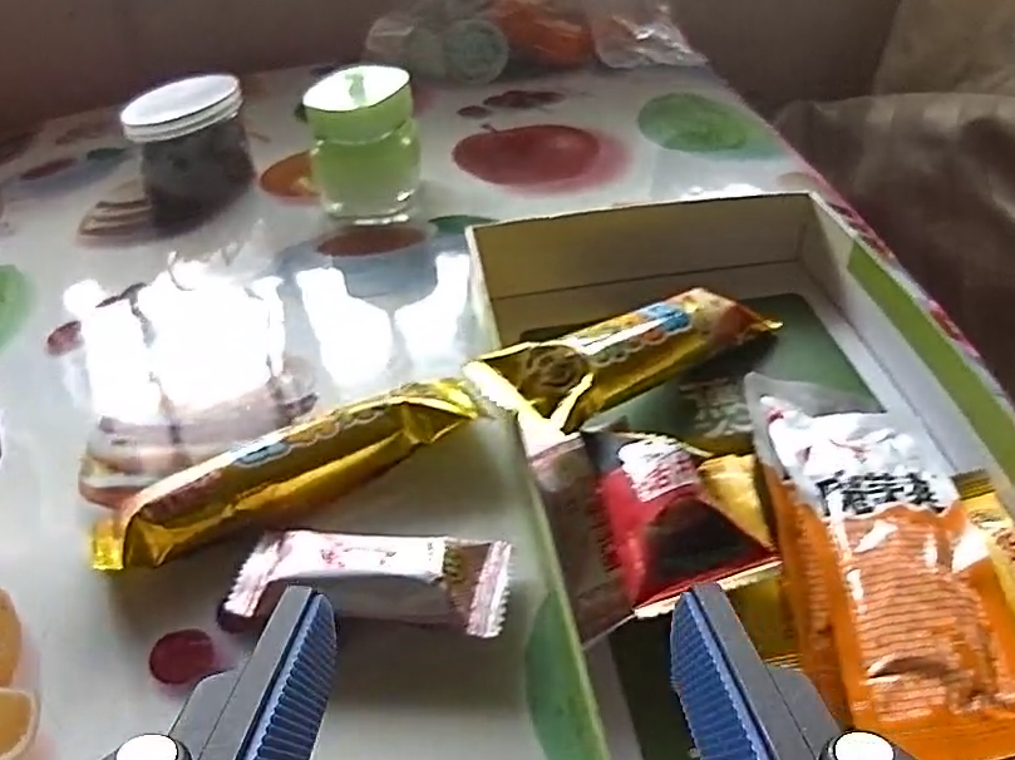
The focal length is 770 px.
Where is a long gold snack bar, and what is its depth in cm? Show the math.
Position in the image: (572, 378)
Edge pixels: (612, 318), (637, 394)
Span in the image = √((637 - 612)² + (394 - 318)²) = 80 px
Actual span ≈ 2.4 cm
Depth = focal length · actual span / span in the image = 770 · 2.4 / 80 = 23.1 cm
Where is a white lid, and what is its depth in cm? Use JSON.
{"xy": [202, 100], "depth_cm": 37.6}
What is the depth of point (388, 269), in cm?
34.1
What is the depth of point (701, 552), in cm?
17.5
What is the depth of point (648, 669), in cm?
19.1
